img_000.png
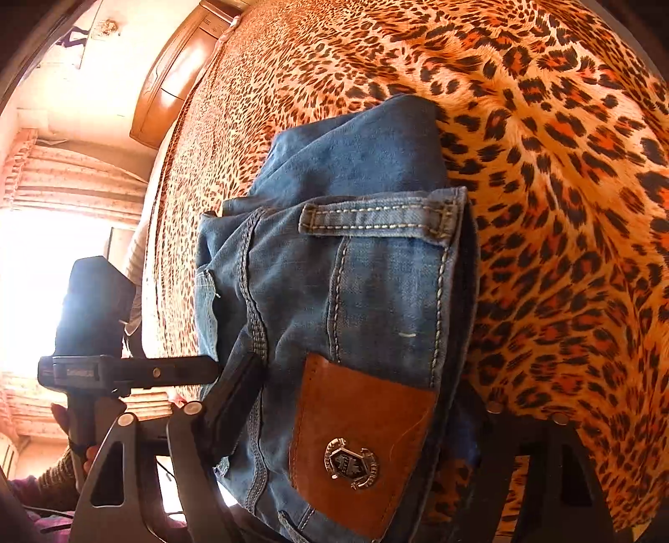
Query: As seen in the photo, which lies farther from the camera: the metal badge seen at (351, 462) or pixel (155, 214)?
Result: Pixel (155, 214).
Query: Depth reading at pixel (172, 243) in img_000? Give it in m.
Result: ~0.377 m.
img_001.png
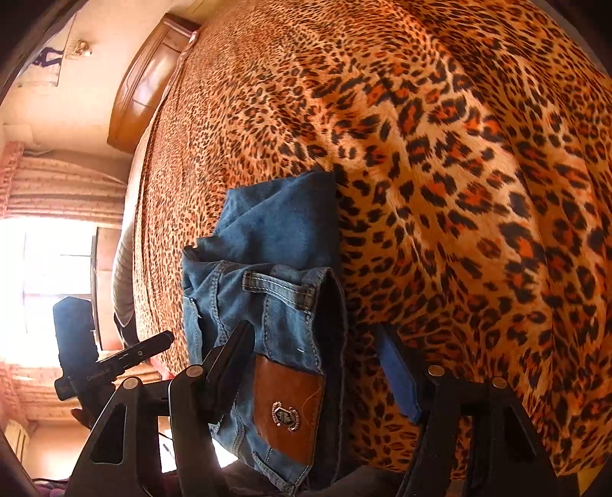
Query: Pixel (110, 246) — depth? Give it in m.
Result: ~1.973 m.
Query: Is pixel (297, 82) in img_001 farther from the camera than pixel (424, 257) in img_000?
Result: Yes.
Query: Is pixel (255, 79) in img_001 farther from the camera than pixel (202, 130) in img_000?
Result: No.
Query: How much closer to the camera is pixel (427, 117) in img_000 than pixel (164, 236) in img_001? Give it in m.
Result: 0.312 m.
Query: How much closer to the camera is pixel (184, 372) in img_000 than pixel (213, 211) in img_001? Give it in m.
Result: 0.140 m.
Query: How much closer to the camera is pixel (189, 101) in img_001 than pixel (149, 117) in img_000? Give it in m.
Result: 1.081 m.
